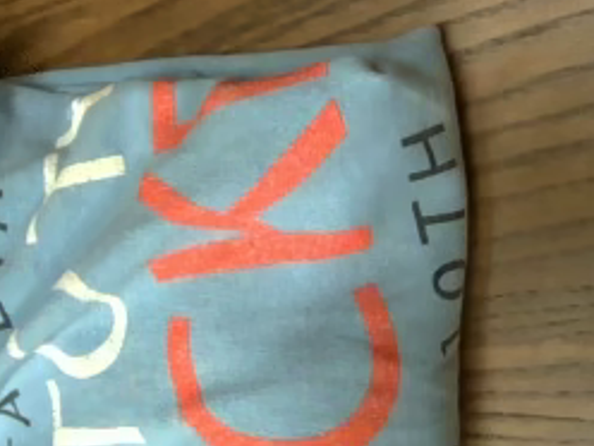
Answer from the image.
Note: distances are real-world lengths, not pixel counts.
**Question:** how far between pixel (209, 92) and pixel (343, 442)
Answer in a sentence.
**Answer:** The direct distance between pixel (209, 92) and pixel (343, 442) works out to 9.7 centimetres.

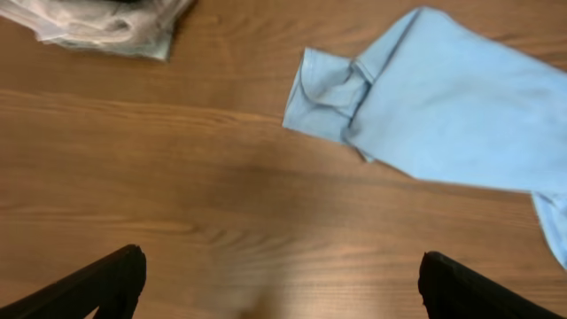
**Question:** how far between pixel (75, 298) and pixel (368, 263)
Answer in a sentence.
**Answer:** The direct distance between pixel (75, 298) and pixel (368, 263) works out to 36.6 centimetres.

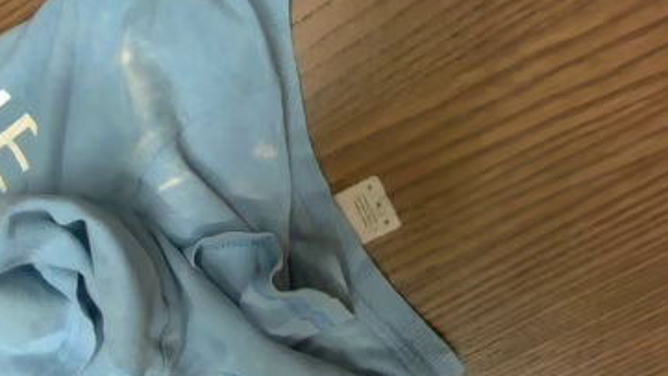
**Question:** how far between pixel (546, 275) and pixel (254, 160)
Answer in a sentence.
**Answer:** The direct distance between pixel (546, 275) and pixel (254, 160) works out to 14.0 centimetres.

